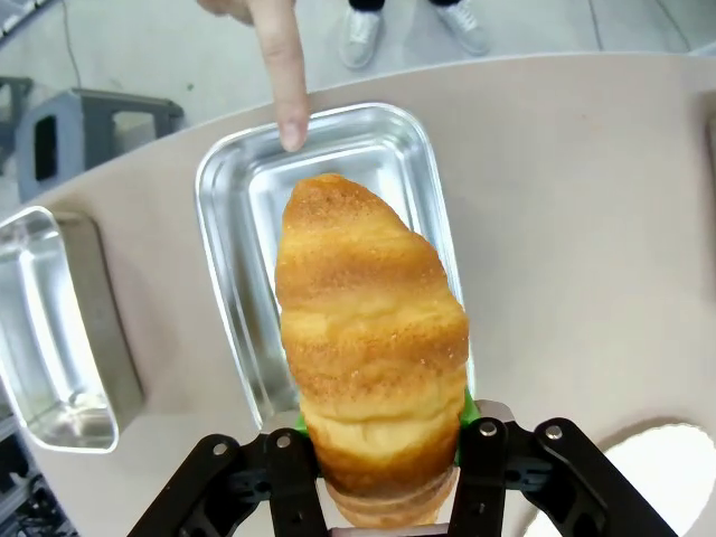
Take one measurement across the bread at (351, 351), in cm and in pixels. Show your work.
Physical size ≈ 5.2 cm
Edges: (286, 360), (466, 338)
Apparent size = √((466 - 286)² + (360 - 338)²) = 181 px
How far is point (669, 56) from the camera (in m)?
0.216
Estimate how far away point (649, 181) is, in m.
0.237
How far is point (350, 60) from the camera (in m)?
1.020
